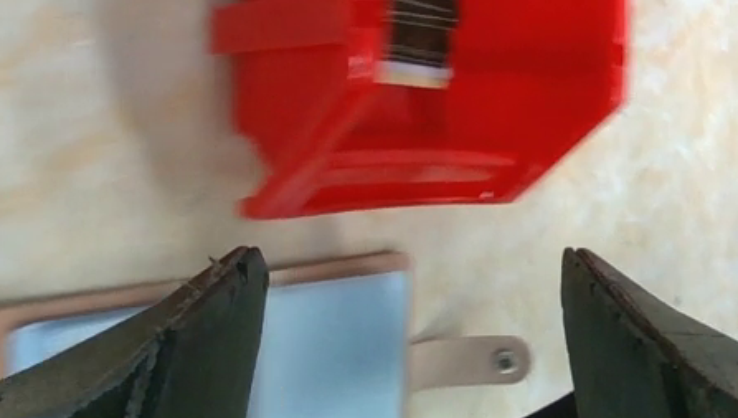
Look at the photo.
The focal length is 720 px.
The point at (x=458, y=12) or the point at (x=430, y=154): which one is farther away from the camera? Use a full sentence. As for the point at (x=458, y=12) and the point at (x=430, y=154), the farther away is the point at (x=458, y=12).
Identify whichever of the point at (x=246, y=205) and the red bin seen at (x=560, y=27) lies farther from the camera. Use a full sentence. Of the point at (x=246, y=205) and the red bin seen at (x=560, y=27), the one with the larger depth is the red bin seen at (x=560, y=27).
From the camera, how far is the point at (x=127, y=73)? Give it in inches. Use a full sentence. The distance between the lens and the point at (x=127, y=73) is 8.4 inches.
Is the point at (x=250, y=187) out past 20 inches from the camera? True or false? false
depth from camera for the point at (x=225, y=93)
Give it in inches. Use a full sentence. From the lens, the point at (x=225, y=93) is about 9.2 inches away.
